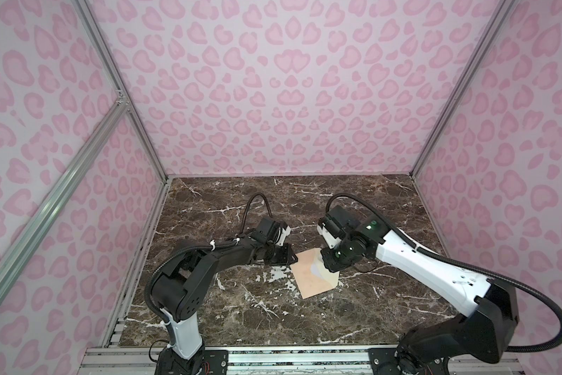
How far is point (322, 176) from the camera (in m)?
1.243
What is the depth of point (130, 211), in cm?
102.6
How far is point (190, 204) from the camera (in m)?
1.132
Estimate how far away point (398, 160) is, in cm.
121.6
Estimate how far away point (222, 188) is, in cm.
119.0
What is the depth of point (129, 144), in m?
1.015
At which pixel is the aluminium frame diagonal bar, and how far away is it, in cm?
(111, 120), 85.4 cm
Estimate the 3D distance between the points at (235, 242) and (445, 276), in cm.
43.1
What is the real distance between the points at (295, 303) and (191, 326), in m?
0.376
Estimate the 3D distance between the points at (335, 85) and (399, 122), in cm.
32.7
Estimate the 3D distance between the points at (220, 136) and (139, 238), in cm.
53.6
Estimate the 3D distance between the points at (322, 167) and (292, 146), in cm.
19.3
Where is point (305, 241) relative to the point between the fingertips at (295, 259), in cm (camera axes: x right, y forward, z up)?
4.4, 9.4, 4.8
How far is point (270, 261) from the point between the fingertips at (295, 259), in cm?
13.7
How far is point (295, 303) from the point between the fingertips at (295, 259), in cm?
14.2
